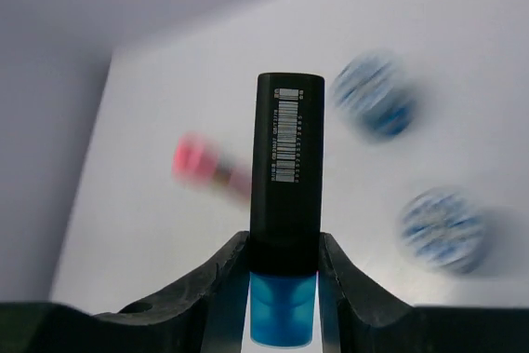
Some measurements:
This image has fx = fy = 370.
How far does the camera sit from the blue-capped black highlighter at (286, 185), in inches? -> 5 in
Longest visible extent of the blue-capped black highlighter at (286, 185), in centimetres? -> 10 cm
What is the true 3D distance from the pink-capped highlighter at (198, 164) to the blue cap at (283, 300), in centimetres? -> 28 cm
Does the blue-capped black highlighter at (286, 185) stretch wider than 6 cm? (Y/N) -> N
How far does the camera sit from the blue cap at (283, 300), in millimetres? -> 133 mm
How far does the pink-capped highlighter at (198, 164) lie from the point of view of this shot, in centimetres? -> 38 cm
